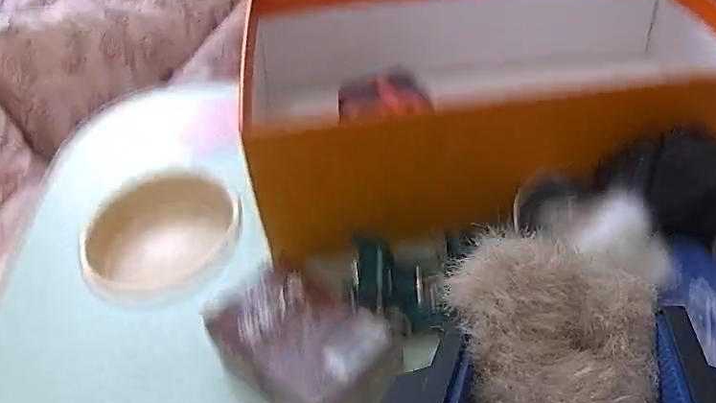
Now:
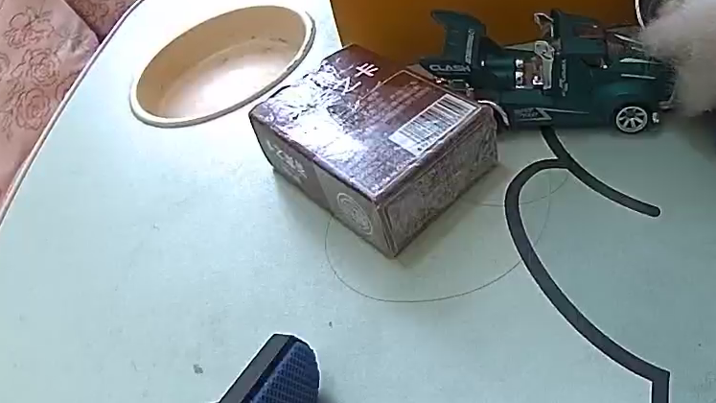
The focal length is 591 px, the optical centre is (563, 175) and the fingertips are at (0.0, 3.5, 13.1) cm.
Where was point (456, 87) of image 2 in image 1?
[369, 305]
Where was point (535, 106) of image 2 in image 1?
[432, 319]
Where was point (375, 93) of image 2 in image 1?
[306, 317]
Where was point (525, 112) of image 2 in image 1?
[425, 322]
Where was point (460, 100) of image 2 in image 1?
[374, 328]
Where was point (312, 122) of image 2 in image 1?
[258, 335]
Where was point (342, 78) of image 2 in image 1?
[279, 302]
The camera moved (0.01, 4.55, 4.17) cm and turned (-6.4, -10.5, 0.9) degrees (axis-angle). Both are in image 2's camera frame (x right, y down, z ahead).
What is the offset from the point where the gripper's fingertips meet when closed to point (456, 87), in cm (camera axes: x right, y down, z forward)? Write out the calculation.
In image 1: (369, 305)
Lens distortion: small
Without the rotation = (369, 305) rotated by (6.4, 10.5, -0.9) degrees = (487, 235)
Shift in y = 235 - 87 = 148 px
Pixels from centre = 235 - 175 = 60 px
Depth = (focal length * move down - pixels from centre * move ahead) / shift = (591 * 4.55 - 60 * 4.17) / 148 = (2689.05 - 250.2) / 148 = 2438.85 / 148 = 16.5 cm
Right of the camera = (x - centre x) * depth / focal length = (456 - 563) * 16.5 / 591 = -3.0 cm
Down from the camera = (y - centre y) * depth / focal length = (87 - 175) * 16.5 / 591 = -2.5 cm
Offset = (right, down, depth) - fingertips = (-3.0, -2.5, 16.5) - (0.0, 3.5, 13.1) = (-3.0, -6.0, 3.4) cm
Is that point where the fingertips would close? no
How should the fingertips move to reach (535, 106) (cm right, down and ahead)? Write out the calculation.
In image 1: (432, 319)
Lens distortion: small
Without the rotation = (432, 319) rotated by (6.4, 10.5, -0.9) degrees = (546, 249)
Shift in y = 249 - 106 = 143 px
Pixels from centre = 249 - 175 = 74 px
Depth = (focal length * move down - pixels from centre * move ahead) / shift = (591 * 4.55 - 74 * 4.17) / 143 = (2689.05 - 308.58) / 143 = 2380.47 / 143 = 16.6 cm
Right of the camera = (x - centre x) * depth / focal length = (535 - 563) * 16.6 / 591 = -0.8 cm
Down from the camera = (y - centre y) * depth / focal length = (106 - 175) * 16.6 / 591 = -1.9 cm
Offset = (right, down, depth) - fingertips = (-0.8, -1.9, 16.6) - (0.0, 3.5, 13.1) = (-0.8, -5.4, 3.5) cm
Is that point where the fingertips would close? no
